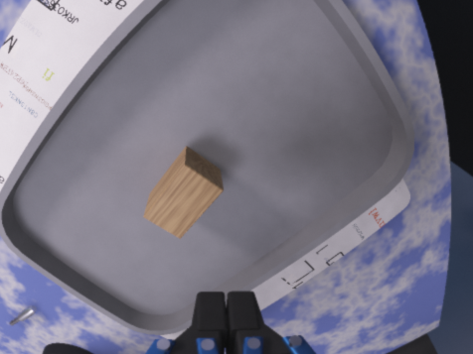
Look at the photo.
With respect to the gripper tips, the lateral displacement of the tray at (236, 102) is 1 cm right.
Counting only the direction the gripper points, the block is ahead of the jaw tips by 7 cm.
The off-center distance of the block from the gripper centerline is 2 cm left.
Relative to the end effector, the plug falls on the left.
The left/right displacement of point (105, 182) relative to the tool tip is 8 cm left.
